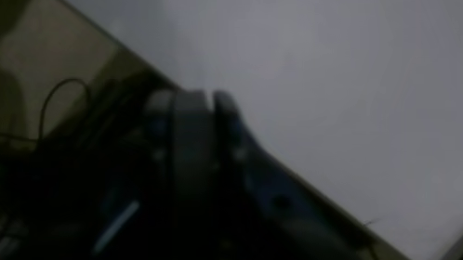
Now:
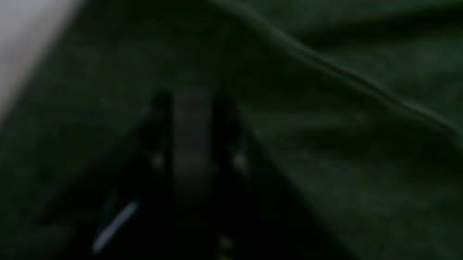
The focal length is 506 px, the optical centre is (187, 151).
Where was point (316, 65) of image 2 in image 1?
out of view
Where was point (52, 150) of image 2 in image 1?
out of view
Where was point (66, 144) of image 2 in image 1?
out of view
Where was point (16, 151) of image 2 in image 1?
out of view
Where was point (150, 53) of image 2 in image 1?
out of view
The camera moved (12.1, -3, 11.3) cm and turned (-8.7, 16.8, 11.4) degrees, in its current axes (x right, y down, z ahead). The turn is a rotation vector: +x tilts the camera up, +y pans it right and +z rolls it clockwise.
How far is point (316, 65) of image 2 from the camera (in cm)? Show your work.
Same point in image 1: out of view, so can't triangulate
Depth ≈ 15.3 cm
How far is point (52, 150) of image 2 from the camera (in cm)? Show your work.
Same point in image 1: out of view, so can't triangulate
Depth ≈ 13.8 cm
